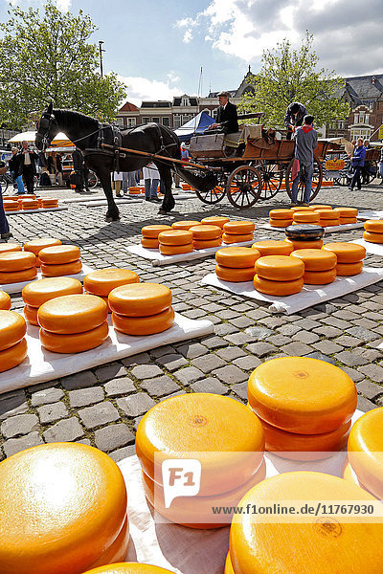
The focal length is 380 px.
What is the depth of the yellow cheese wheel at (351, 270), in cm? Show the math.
Opposite edges: (336, 270), (362, 268)
Physical span ≈ 32.7 cm
Span in pixels = √((362 − 336)² + (270 − 268)²) = 26 px
Distance = focal length × physical span ÷ span in pixels = 380 × 32.7 ÷ 26 = 477.9 cm
